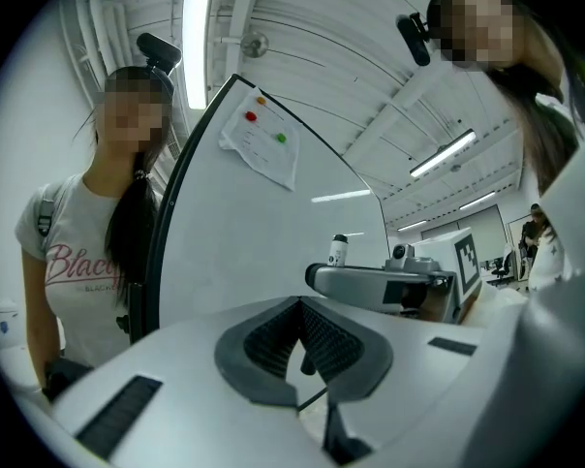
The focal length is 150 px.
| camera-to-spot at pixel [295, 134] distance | 415 mm |
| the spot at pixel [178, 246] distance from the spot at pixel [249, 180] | 173 mm |
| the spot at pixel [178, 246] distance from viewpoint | 175 mm |
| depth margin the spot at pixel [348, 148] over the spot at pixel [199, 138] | 1716 mm |
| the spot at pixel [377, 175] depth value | 2398 mm |
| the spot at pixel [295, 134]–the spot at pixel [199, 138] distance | 312 mm |
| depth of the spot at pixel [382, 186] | 2699 mm |
